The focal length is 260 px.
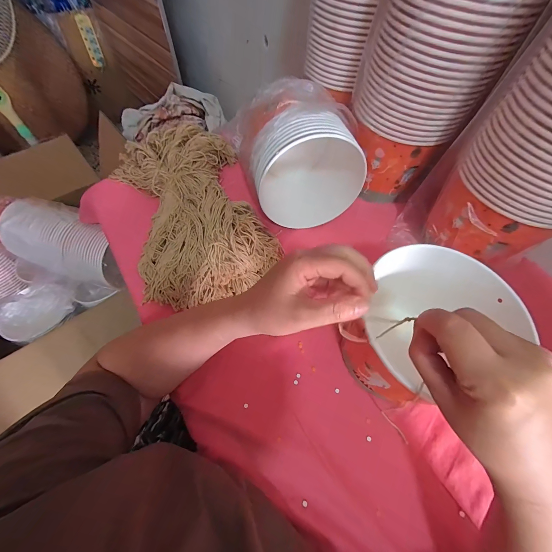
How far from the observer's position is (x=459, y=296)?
0.298 meters

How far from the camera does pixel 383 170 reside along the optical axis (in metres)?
0.437

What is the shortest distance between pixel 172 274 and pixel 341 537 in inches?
14.32

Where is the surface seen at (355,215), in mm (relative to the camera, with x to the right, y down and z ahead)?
(152, -116, 493)

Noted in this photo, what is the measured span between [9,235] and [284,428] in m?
0.782

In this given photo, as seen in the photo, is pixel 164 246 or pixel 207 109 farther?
pixel 207 109

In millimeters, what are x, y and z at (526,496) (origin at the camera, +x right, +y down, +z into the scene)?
(146, 129, 150)

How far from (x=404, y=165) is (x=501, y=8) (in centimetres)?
18.7

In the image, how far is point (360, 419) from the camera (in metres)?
0.320

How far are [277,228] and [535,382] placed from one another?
14.49 inches

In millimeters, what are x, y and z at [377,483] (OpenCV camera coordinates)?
(113, 231, 286)

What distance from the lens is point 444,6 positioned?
26.3 cm

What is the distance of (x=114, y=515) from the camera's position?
0.172 meters

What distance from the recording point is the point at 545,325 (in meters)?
0.451

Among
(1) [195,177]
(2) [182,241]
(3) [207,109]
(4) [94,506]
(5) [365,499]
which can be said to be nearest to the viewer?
(4) [94,506]

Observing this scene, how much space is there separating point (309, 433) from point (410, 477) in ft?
0.391

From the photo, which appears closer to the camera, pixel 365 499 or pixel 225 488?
pixel 225 488

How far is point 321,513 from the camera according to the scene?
27.3 centimetres

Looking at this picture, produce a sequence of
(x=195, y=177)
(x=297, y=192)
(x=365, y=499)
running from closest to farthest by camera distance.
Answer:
(x=365, y=499) → (x=195, y=177) → (x=297, y=192)

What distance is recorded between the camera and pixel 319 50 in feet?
1.420

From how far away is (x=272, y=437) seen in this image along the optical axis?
0.306m

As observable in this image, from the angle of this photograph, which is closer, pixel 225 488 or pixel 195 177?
pixel 225 488

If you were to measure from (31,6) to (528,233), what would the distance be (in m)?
2.601
